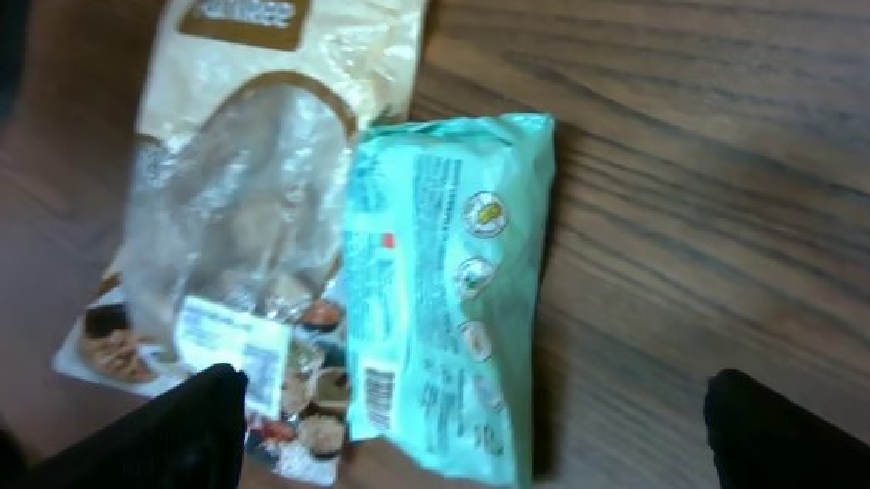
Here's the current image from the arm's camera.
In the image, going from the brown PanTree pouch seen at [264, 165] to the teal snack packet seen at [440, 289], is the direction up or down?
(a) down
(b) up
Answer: a
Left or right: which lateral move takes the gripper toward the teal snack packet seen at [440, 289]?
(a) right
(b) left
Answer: b
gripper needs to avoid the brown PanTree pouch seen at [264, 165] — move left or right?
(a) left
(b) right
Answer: b
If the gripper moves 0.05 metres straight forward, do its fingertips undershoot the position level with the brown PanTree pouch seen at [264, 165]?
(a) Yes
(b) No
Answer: a
